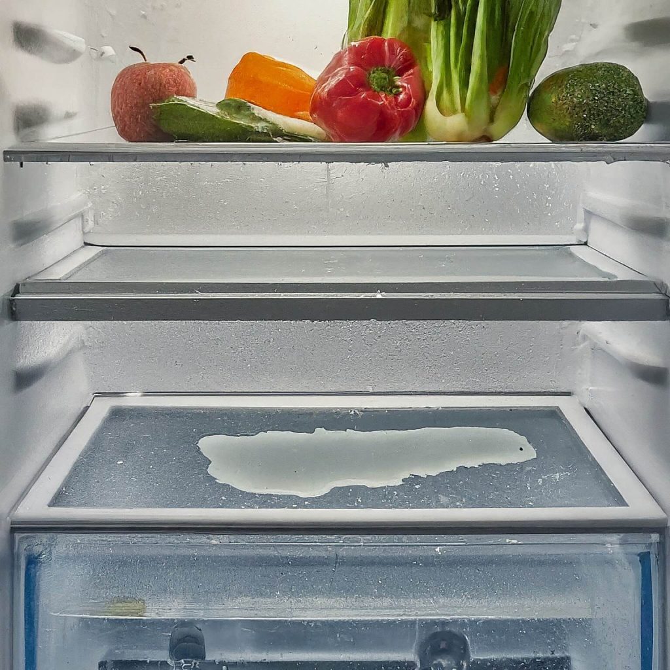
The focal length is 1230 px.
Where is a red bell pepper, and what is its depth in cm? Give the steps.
Pixel: (370, 93)
Edge pixels: (315, 122), (418, 63)
Span in the image = sqrt((418 - 315)^2 + (122 - 63)^2) = 119 px
Actual span: about 9.5 cm
Distance = focal length * actual span / span in the image = 1230 * 9.5 / 119 = 98.2 cm
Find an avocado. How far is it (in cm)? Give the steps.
Pixel: (588, 105)
Edge pixels: (528, 110), (646, 99)
Span in the image = sqrt((646 - 528)^2 + (110 - 99)^2) = 119 px
Actual span: about 9.1 cm
Distance = focal length * actual span / span in the image = 1230 * 9.1 / 119 = 94.1 cm
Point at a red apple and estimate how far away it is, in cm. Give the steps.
Pixel: (146, 93)
Edge pixels: (118, 133), (187, 55)
Span in the image = sqrt((187 - 118)^2 + (133 - 55)^2) = 104 px
Actual span: about 8.3 cm
Distance = focal length * actual span / span in the image = 1230 * 8.3 / 104 = 98.2 cm
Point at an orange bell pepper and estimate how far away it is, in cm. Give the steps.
Pixel: (272, 86)
Edge pixels: (232, 71), (310, 99)
Span in the image = sqrt((310 - 232)^2 + (99 - 71)^2) = 83 px
Actual span: about 7.1 cm
Distance = focal length * actual span / span in the image = 1230 * 7.1 / 83 = 105.2 cm
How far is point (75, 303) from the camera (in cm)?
94.4
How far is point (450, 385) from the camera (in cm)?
123.1
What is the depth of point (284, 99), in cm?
104.7
